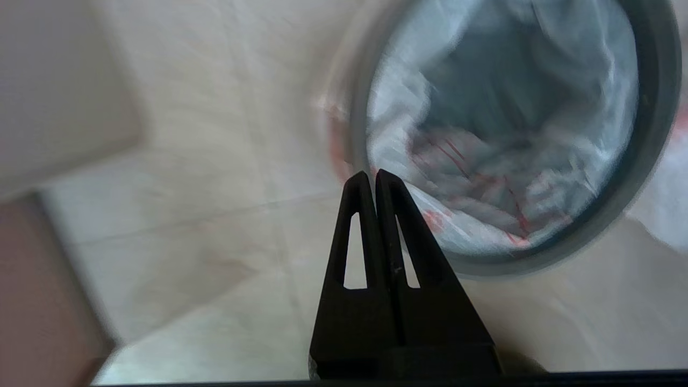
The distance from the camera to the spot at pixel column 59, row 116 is 0.33m.
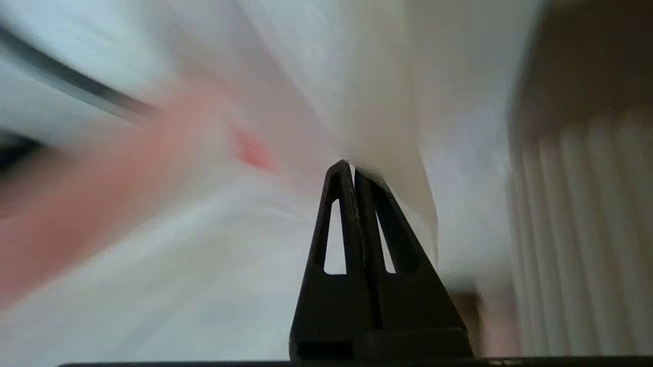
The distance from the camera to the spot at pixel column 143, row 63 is 0.30m.
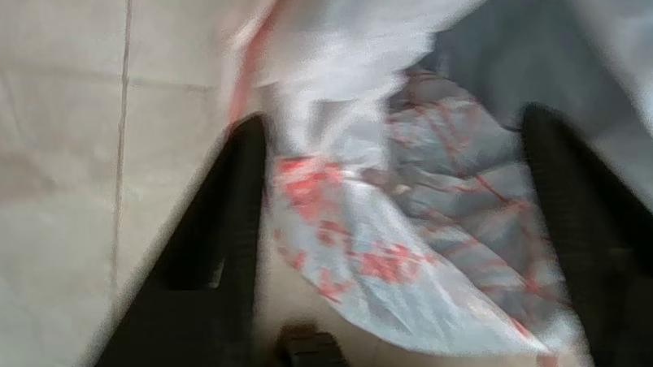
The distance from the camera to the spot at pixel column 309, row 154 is 0.20m.
